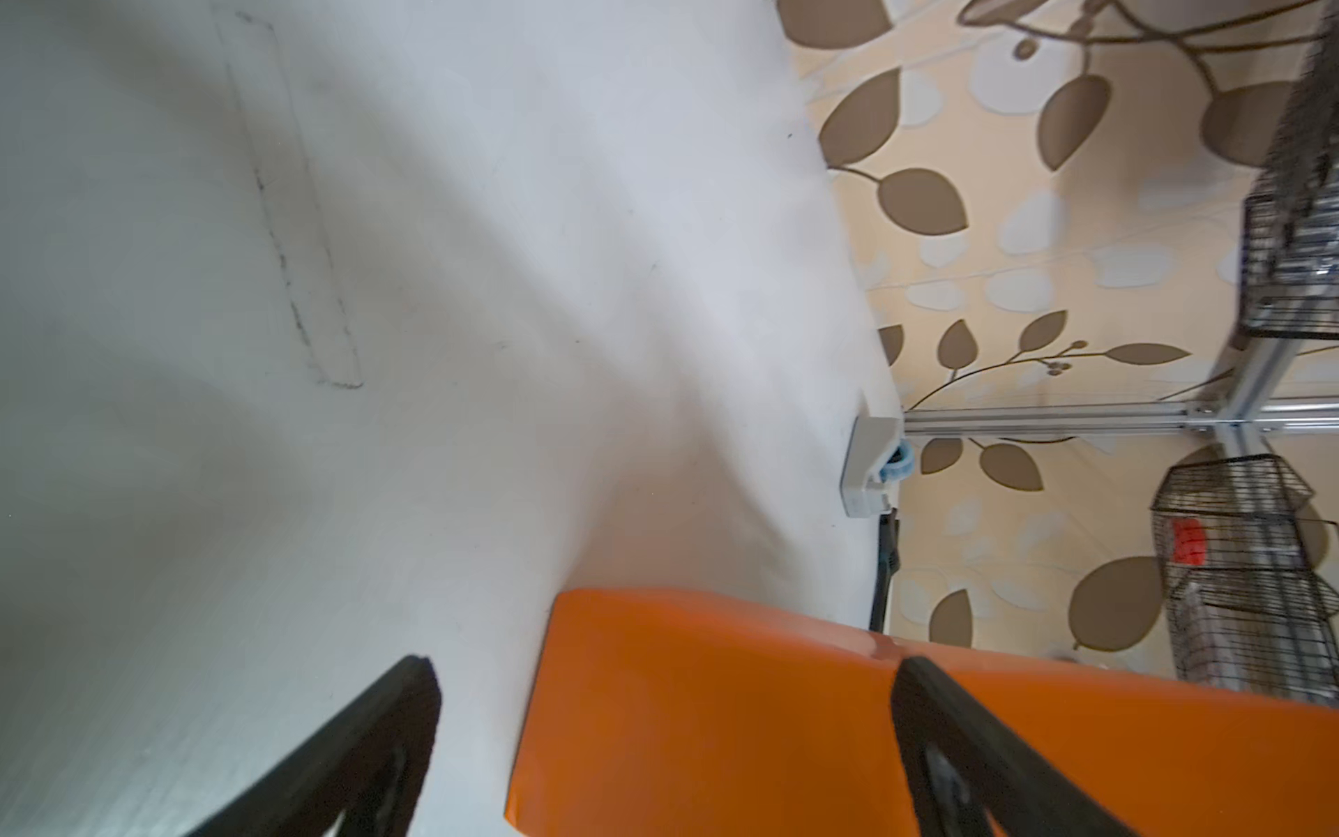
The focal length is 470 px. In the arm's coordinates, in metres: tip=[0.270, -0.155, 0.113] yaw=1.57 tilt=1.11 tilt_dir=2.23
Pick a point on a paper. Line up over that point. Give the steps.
Paper: at (724, 710)
Spot straight below the gripper: (410, 611)
Offset right in the picture ≈ 0.047 m
Offset up in the picture ≈ -0.025 m
Picture right, in the arm's axes = (cos(yaw), sin(yaw)) = (cos(1.57), sin(1.57)) = (0.001, 1.000)
Picture up, in the arm's axes = (-sin(yaw), cos(yaw)) = (-1.000, 0.001)
Move = offset right × picture right + offset up × picture up = 0.047 × (0.001, 1.000) + (-0.025) × (-1.000, 0.001) = (0.025, 0.047) m
New position = tip + move = (0.270, -0.155) + (0.025, 0.047) = (0.295, -0.108) m
Length of the move = √(0.025² + 0.047²) = 0.053 m
Lined up already (within 0.02 m)? 0.053 ≥ 0.02, so no
